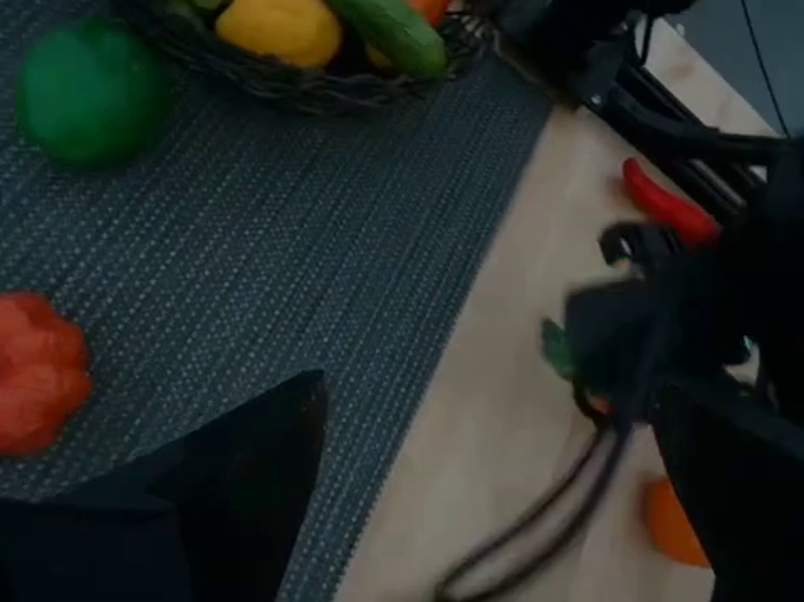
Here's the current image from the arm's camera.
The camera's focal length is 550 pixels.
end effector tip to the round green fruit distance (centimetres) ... 29
